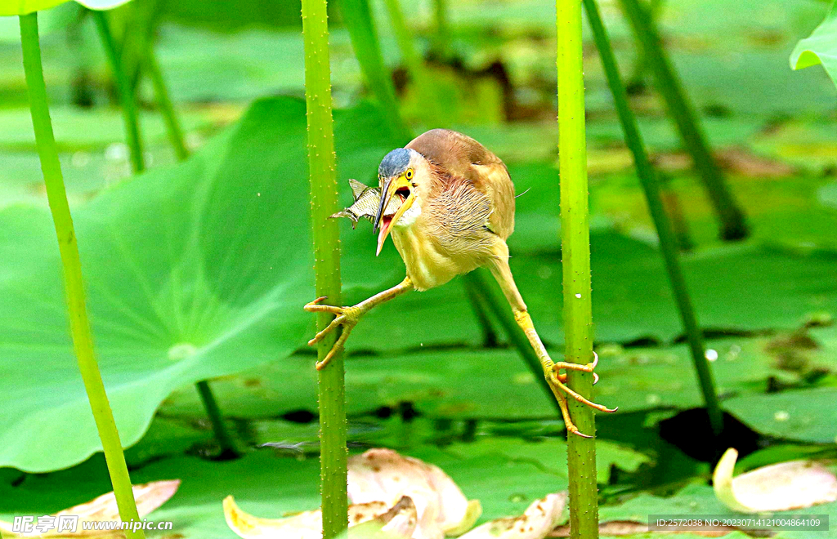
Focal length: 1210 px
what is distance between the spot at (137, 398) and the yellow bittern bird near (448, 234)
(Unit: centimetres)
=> Somewhere around 35.4 centimetres.
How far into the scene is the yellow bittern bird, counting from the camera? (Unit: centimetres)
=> Roughly 78.9 centimetres from the viewpoint.
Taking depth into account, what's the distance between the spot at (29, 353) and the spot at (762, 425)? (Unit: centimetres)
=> It comes to 70.0 centimetres.
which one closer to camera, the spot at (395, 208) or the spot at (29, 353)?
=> The spot at (395, 208) is nearer the lens.
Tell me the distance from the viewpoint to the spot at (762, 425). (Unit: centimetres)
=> 117.1 centimetres from the camera.
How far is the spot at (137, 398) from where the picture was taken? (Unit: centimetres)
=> Roughly 100.2 centimetres.
